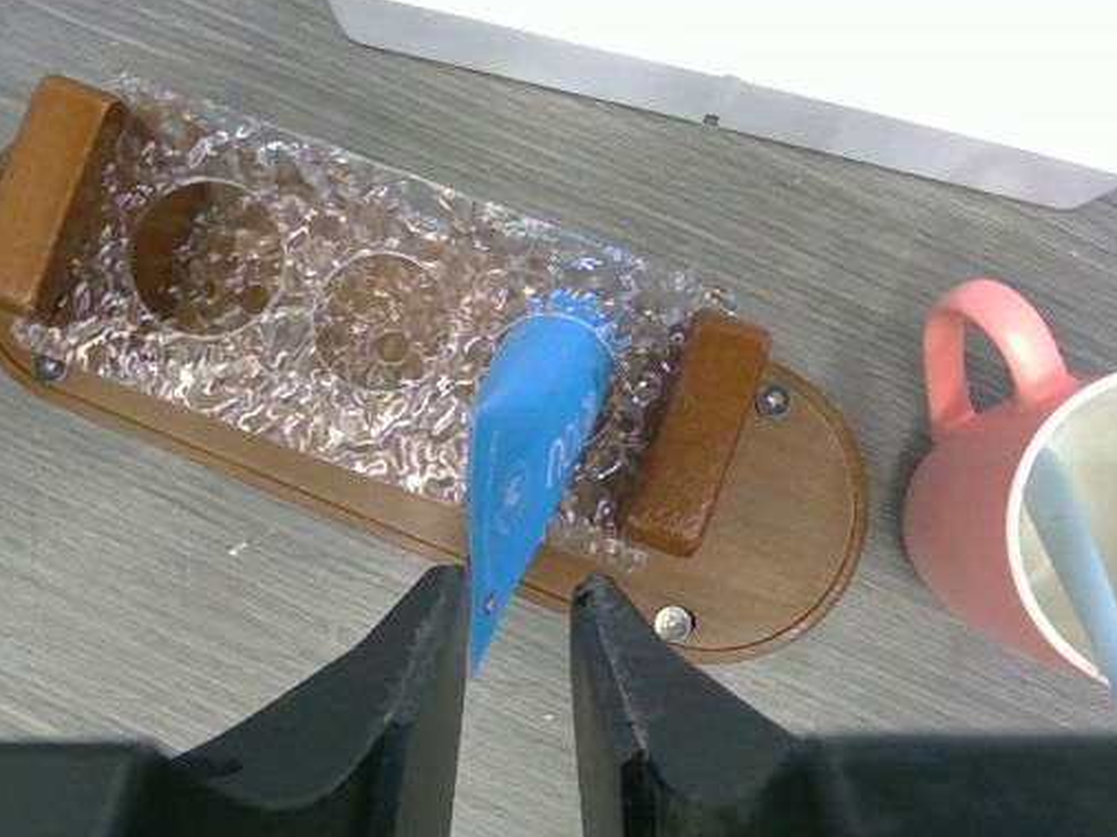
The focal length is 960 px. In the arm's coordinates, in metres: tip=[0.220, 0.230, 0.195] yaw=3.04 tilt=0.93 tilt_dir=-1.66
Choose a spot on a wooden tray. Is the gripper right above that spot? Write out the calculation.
Wooden tray: pixel (760, 581)
Where the gripper would land: (531, 561)
Gap right in the image ≈ 0.074 m
Gap up in the image ≈ -0.007 m
Image right, in the arm's axes = (cos(yaw), sin(yaw)) = (cos(3.04), sin(3.04)) = (-0.995, 0.101)
Image up, in the arm's axes = (-sin(yaw), cos(yaw)) = (-0.101, -0.995)
Move = gap right × image right + gap up × image up = 0.074 × (-0.995, 0.101) + (-0.007) × (-0.101, -0.995) = (-0.073, 0.014) m
New position = tip + move = (0.220, 0.230) + (-0.073, 0.014) = (0.147, 0.244) m
Distance to move = √((-0.073)² + 0.014²) = 0.074 m
Lined up (within 0.02 m)? 0.074 ≥ 0.02, so no
